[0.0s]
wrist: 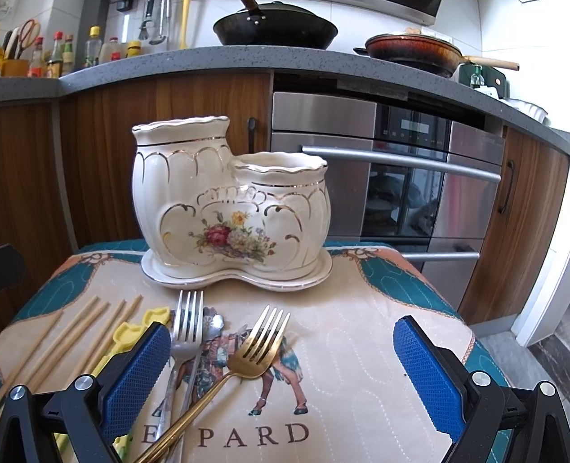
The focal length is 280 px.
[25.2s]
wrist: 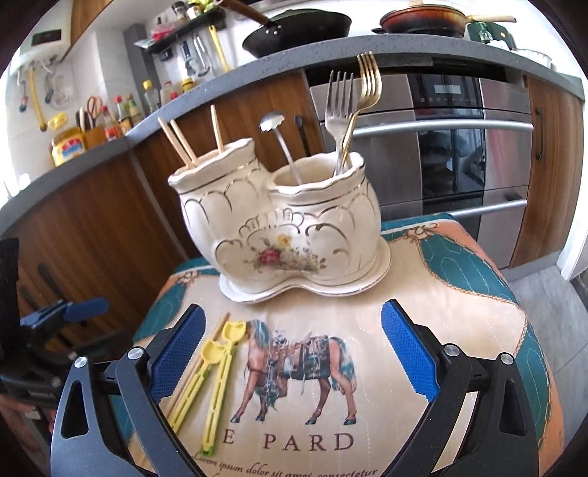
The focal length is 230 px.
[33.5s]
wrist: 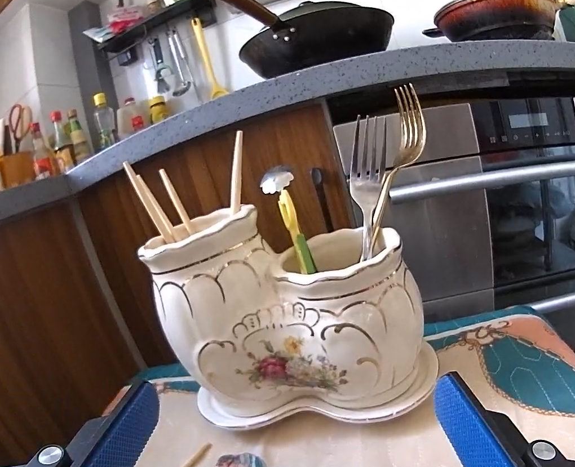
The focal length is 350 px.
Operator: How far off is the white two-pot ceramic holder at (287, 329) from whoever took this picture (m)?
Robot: 0.192 m.
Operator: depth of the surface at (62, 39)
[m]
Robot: 0.912 m.
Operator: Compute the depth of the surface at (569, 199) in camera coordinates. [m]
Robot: 0.414 m.
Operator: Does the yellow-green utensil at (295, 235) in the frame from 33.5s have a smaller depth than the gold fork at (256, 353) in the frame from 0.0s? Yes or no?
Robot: No.
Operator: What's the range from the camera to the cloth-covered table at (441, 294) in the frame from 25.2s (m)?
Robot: 0.169 m.
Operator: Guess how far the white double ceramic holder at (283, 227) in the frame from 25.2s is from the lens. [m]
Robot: 0.170 m.
